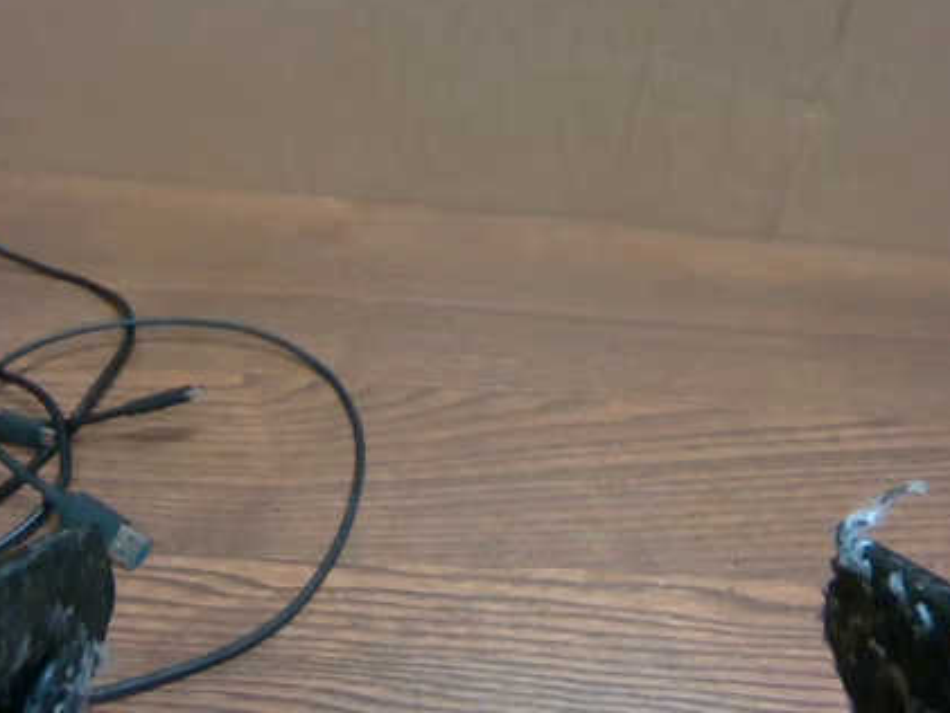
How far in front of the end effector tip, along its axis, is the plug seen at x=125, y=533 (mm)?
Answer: 145 millimeters.
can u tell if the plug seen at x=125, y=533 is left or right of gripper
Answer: Left.
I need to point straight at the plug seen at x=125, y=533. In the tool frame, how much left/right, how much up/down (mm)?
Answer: 137 millimeters left, 130 millimeters down.
